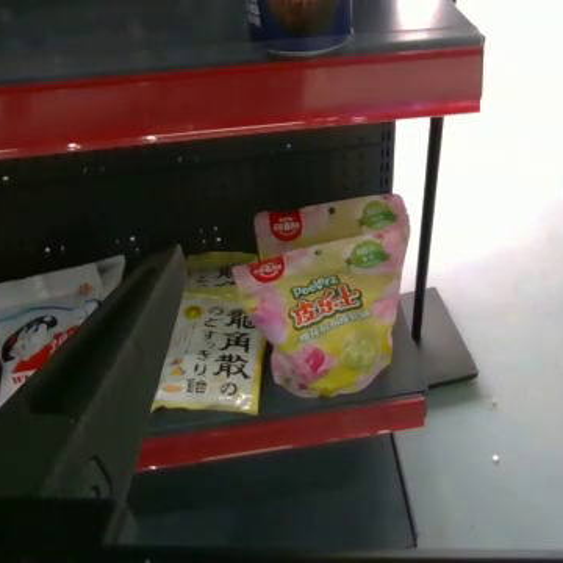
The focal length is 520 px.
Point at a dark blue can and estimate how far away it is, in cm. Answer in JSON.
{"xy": [299, 28], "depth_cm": 30.3}
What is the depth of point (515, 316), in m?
1.446
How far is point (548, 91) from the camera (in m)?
2.249
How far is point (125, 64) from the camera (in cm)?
30.4
